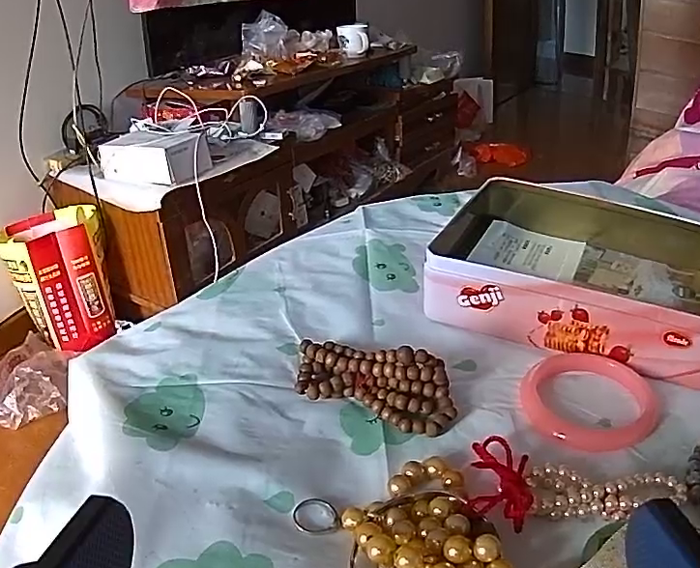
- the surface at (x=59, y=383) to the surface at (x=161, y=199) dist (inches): 18.2
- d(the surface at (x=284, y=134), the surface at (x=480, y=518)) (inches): 52.9
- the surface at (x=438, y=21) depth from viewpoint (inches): 107.1
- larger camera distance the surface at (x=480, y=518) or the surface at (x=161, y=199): surface at (x=161, y=199)
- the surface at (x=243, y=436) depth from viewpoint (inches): 11.4
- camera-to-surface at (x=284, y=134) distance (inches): 57.8
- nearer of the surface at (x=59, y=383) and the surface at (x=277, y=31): surface at (x=59, y=383)
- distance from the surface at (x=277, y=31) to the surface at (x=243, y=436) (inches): 58.2
